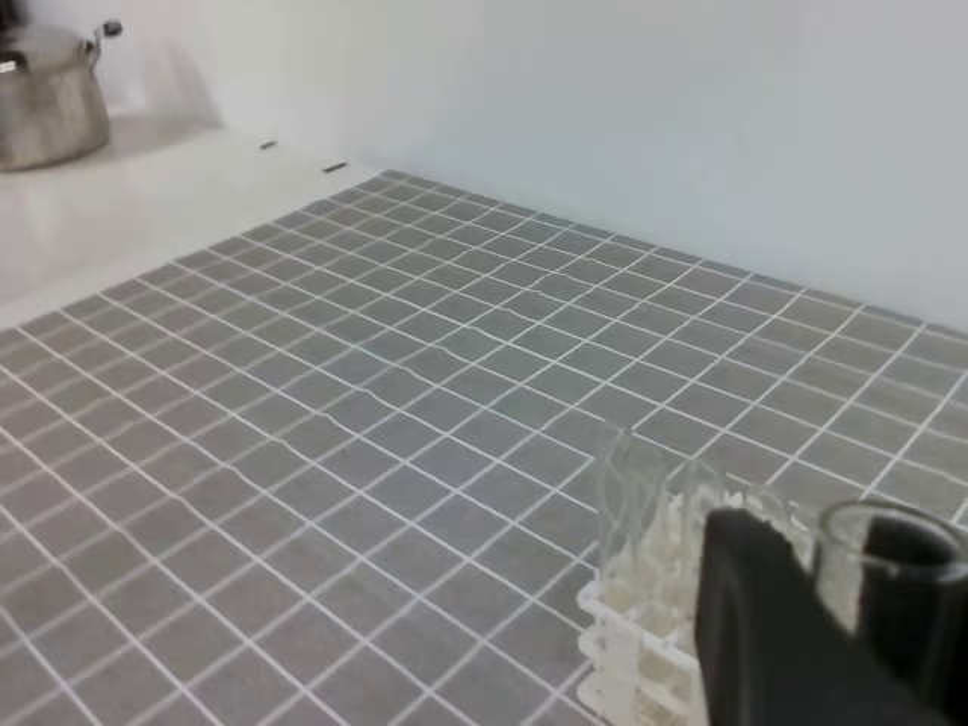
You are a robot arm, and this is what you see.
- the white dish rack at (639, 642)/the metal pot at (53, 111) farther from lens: the metal pot
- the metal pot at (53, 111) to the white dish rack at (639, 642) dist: 1090 mm
